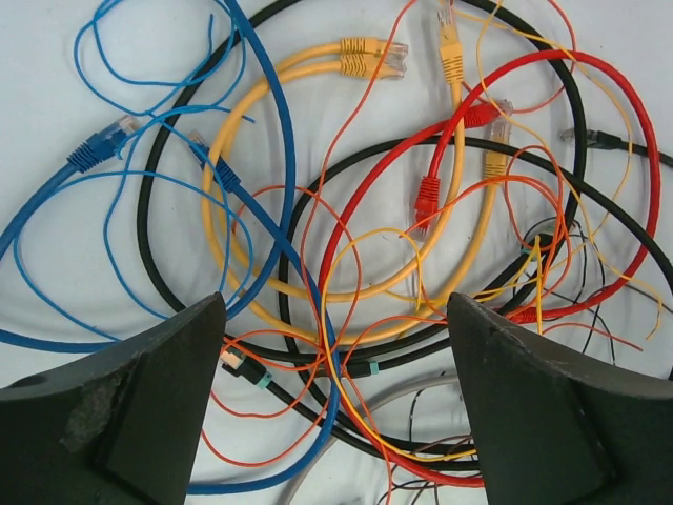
distance from camera to the spot at 150,251: 0.245m
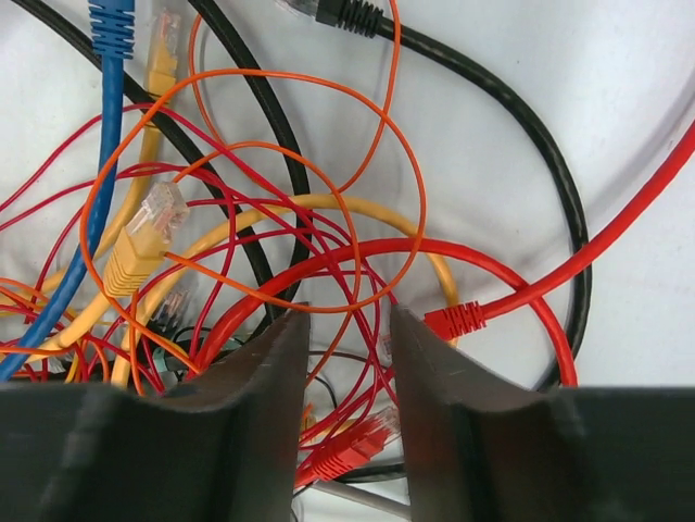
distance from camera to the spot at 340,459: 0.165m
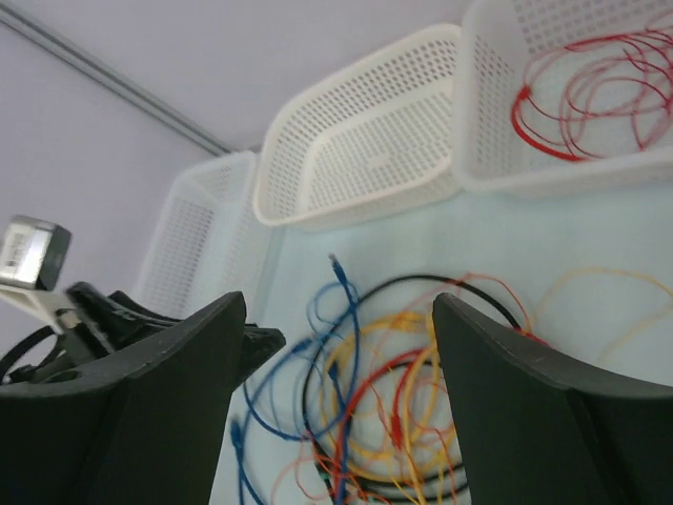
distance from camera to the spot at 435,38: 0.528m
